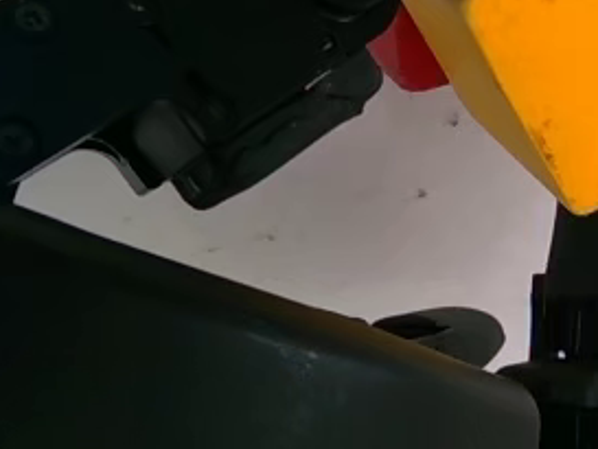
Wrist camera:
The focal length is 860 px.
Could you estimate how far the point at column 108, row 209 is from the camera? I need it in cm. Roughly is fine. about 24 centimeters
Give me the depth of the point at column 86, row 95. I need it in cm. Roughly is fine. about 8 centimeters
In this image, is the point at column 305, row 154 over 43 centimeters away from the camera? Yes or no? no
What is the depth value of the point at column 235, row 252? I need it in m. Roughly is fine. about 0.26 meters
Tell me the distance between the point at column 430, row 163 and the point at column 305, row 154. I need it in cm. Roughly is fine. about 4 centimeters
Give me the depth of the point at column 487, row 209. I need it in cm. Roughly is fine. about 28 centimeters
